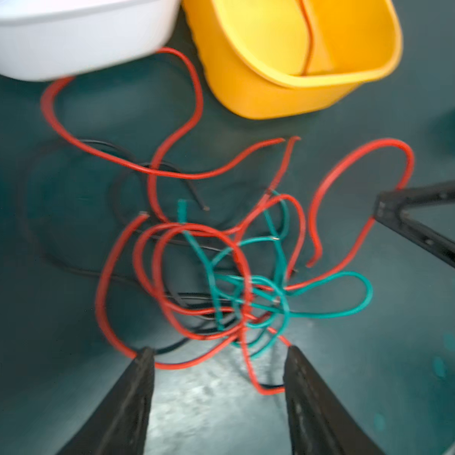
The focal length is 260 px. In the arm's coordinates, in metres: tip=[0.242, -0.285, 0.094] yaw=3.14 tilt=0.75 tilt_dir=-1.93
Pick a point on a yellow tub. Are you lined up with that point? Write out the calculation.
Yellow tub: pixel (250, 35)
Going straight down, the gripper lands at: (174, 328)
Gap right in the image: about 0.064 m
Gap up in the image: about 0.240 m
Image right, in the arm's axes = (cos(yaw), sin(yaw)) = (cos(3.14), sin(3.14)) = (-1.000, 0.002)
Image up, in the arm's axes = (-sin(yaw), cos(yaw)) = (-0.002, -1.000)
Move = gap right * image right + gap up * image up = 0.064 * (-1.000, 0.002) + 0.240 * (-0.002, -1.000) = (-0.064, -0.240) m
New position = tip + move = (0.242, -0.285) + (-0.064, -0.240) = (0.178, -0.525) m
Length of the move = sqrt((-0.064)^2 + (-0.240)^2) = 0.248 m
Lined up (within 0.02 m)? 0.248 >= 0.02, so no
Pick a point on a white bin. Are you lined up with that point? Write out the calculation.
White bin: pixel (36, 40)
Going straight down, the gripper lands at: (174, 328)
Gap right in the image: about -0.086 m
Gap up in the image: about 0.147 m
Image right, in the arm's axes = (cos(yaw), sin(yaw)) = (cos(3.14), sin(3.14)) = (-1.000, 0.002)
Image up, in the arm's axes = (-sin(yaw), cos(yaw)) = (-0.002, -1.000)
Move = gap right * image right + gap up * image up = -0.086 * (-1.000, 0.002) + 0.147 * (-0.002, -1.000) = (0.086, -0.147) m
New position = tip + move = (0.242, -0.285) + (0.086, -0.147) = (0.328, -0.432) m
Length of the move = sqrt(0.086^2 + (-0.147)^2) = 0.170 m
Lined up (within 0.02 m)? 0.170 >= 0.02, so no
